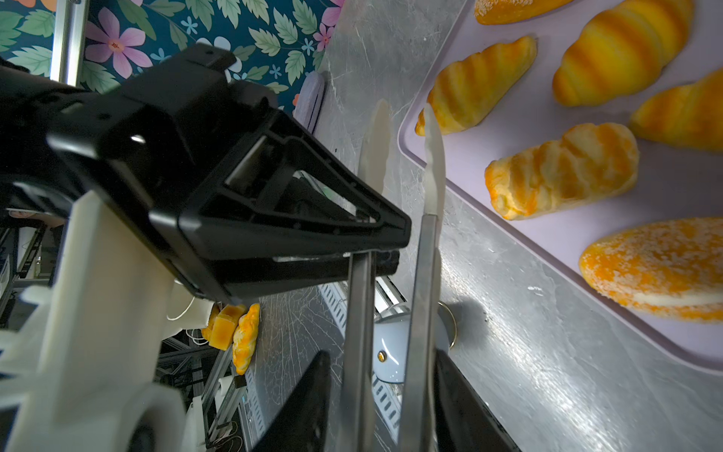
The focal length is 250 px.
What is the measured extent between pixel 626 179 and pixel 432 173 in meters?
0.17

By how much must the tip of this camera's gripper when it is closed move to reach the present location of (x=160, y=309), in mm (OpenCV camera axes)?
(-84, -17, 4)

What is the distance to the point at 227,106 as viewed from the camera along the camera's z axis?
103 mm

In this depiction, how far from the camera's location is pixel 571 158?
207 mm

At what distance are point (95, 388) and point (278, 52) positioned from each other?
721mm

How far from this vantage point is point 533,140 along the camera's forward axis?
26.8 cm

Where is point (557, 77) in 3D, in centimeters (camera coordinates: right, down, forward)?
(16.9, -12.5, 24.0)

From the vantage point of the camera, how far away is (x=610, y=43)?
196 millimetres

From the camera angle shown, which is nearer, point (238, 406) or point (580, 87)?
point (580, 87)

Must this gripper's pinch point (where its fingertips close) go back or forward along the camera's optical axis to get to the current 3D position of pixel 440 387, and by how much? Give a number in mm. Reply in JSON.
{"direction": "back", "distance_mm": 19}

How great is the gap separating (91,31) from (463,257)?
0.72 meters

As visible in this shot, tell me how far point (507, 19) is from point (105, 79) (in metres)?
0.71

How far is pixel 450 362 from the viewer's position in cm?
8.5

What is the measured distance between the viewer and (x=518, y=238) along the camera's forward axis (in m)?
0.26

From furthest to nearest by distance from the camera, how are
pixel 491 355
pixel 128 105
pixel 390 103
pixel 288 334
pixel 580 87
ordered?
pixel 288 334 > pixel 390 103 > pixel 491 355 > pixel 580 87 > pixel 128 105

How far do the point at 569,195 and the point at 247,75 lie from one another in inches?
27.44

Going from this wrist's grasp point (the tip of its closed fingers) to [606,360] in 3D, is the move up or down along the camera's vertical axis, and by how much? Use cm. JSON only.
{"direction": "down", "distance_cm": 6.2}

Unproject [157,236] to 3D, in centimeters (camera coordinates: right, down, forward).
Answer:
(-8.2, 0.6, 9.3)

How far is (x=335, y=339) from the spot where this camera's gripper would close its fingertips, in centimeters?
38.1

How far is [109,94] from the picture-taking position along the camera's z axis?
76 mm

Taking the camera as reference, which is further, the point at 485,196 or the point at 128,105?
the point at 485,196

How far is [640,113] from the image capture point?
198mm

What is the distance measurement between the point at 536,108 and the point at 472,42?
5.10 inches

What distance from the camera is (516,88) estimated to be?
0.29 meters

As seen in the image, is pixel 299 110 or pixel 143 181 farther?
pixel 299 110

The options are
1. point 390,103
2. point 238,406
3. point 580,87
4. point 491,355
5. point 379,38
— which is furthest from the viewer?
point 238,406

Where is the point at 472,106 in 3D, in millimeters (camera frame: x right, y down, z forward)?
(106, -118, 286)
